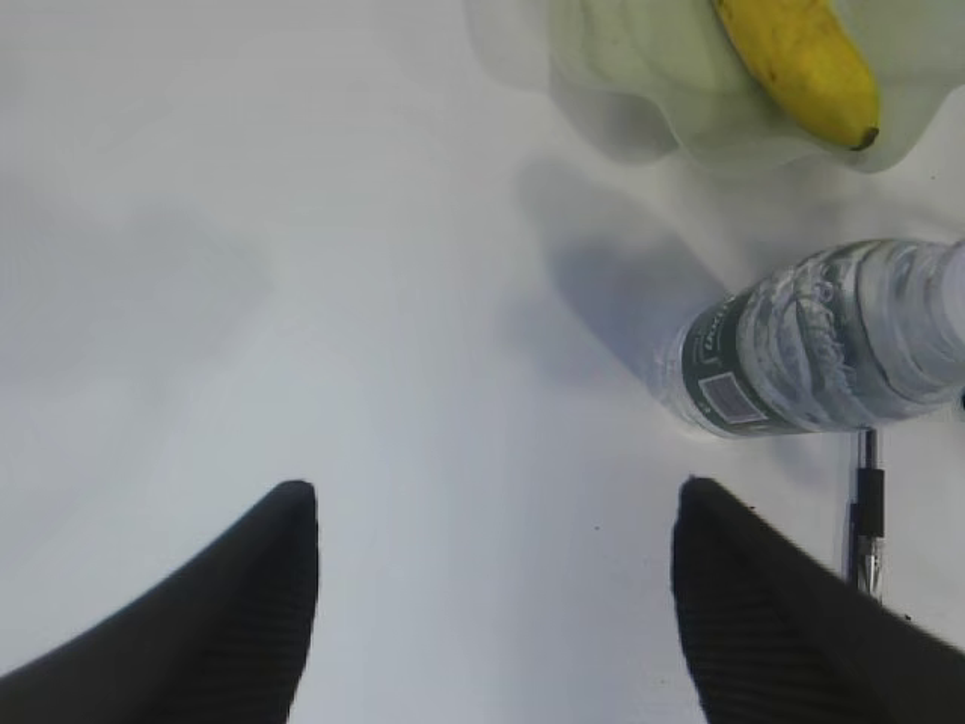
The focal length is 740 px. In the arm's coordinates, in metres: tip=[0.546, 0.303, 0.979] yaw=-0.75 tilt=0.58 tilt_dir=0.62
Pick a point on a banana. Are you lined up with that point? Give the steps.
Banana: pixel (792, 44)
Going straight down, the gripper lands at: (425, 506)
Gap right in the picture ≈ 0.154 m
Gap up in the picture ≈ 0.203 m
Picture right, in the arm's axes = (cos(yaw), sin(yaw)) = (cos(-0.75), sin(-0.75)) = (0.732, -0.682)
Picture up, in the arm's axes = (-sin(yaw), cos(yaw)) = (0.682, 0.732)
Move = gap right × picture right + gap up × picture up = 0.154 × (0.732, -0.682) + 0.203 × (0.682, 0.732) = (0.251, 0.044) m
New position = tip + move = (0.546, 0.303) + (0.251, 0.044) = (0.797, 0.347) m
Length of the move = √(0.251² + 0.044²) = 0.255 m
Lined up (within 0.02 m)? 0.255 ≥ 0.02, so no
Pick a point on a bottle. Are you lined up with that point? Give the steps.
Bottle: pixel (846, 340)
Going straight down, the gripper lands at: (425, 506)
Gap right in the picture ≈ 0.112 m
Gap up in the picture ≈ 0.051 m
Picture right, in the arm's axes = (cos(yaw), sin(yaw)) = (cos(-0.75), sin(-0.75)) = (0.732, -0.682)
Picture up, in the arm's axes = (-sin(yaw), cos(yaw)) = (0.682, 0.732)
Move = gap right × picture right + gap up × picture up = 0.112 × (0.732, -0.682) + 0.051 × (0.682, 0.732) = (0.117, -0.039) m
New position = tip + move = (0.546, 0.303) + (0.117, -0.039) = (0.663, 0.264) m
Length of the move = √(0.117² + (-0.039)²) = 0.123 m
Lined up (within 0.02 m)? 0.123 ≥ 0.02, so no
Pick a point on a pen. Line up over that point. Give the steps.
Pen: pixel (869, 501)
Going straight down, the gripper lands at: (425, 506)
Gap right in the picture ≈ 0.198 m
Gap up in the picture ≈ 0.005 m
Picture right, in the arm's axes = (cos(yaw), sin(yaw)) = (cos(-0.75), sin(-0.75)) = (0.732, -0.682)
Picture up, in the arm's axes = (-sin(yaw), cos(yaw)) = (0.682, 0.732)
Move = gap right × picture right + gap up × picture up = 0.198 × (0.732, -0.682) + 0.005 × (0.682, 0.732) = (0.148, -0.131) m
New position = tip + move = (0.546, 0.303) + (0.148, -0.131) = (0.694, 0.172) m
Length of the move = √(0.148² + (-0.131)²) = 0.198 m
Lined up before moving (within 0.02 m)? 0.198 ≥ 0.02, so no
